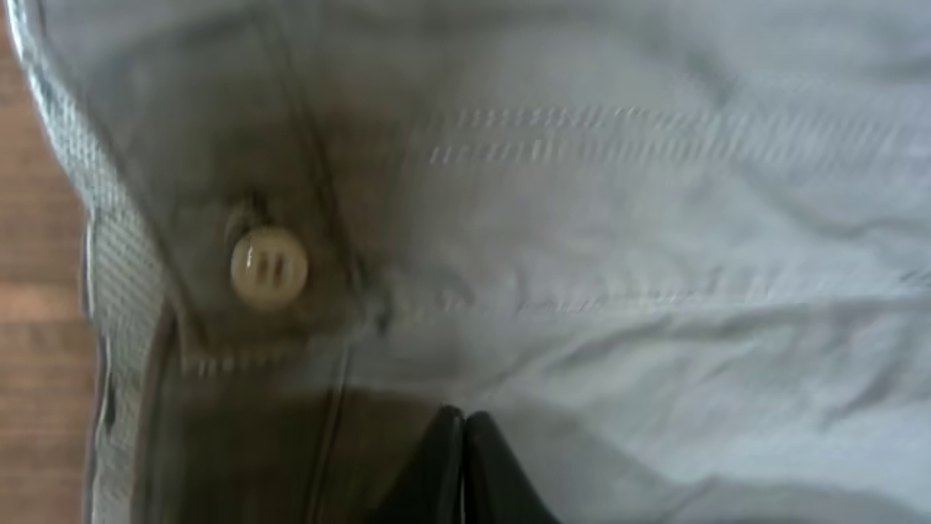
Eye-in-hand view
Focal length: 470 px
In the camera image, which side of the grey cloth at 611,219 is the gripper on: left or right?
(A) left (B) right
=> A
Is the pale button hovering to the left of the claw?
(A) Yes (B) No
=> A
